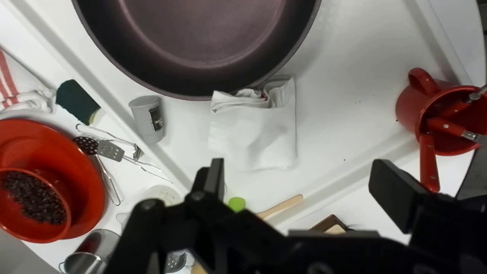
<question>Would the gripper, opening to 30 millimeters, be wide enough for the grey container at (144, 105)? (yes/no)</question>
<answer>No</answer>
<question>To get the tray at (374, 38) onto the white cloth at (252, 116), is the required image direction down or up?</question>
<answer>Down</answer>
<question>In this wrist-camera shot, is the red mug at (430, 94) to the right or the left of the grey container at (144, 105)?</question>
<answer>Right</answer>
